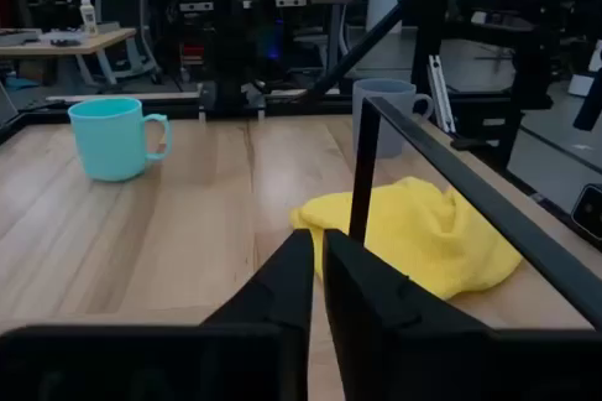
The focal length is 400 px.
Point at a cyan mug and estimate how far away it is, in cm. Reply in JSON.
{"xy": [108, 121], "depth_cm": 47.1}
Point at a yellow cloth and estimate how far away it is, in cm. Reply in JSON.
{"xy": [429, 234], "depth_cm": 34.9}
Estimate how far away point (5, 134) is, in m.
0.633
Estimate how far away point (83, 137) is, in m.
0.480
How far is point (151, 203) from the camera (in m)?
0.459
